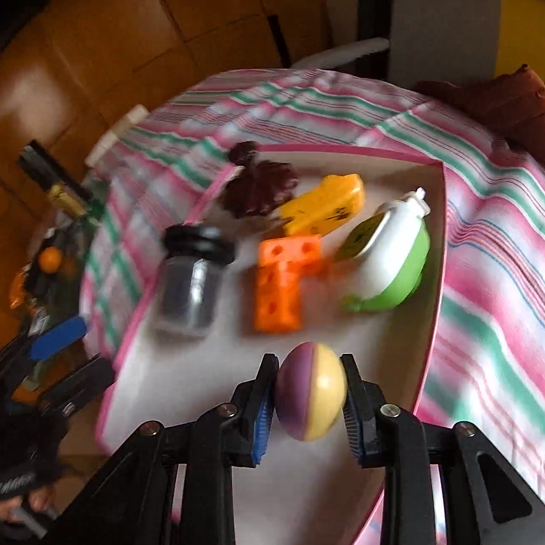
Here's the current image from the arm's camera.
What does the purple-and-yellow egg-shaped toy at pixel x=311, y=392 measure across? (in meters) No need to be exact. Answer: About 0.03 m across.
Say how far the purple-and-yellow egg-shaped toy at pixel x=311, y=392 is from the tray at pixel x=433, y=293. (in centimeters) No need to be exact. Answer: It comes to 9 cm.
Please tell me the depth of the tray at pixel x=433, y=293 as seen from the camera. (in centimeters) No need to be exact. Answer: It's about 13 cm away.
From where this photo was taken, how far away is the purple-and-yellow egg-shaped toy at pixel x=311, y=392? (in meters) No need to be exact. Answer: Maybe 0.09 m.
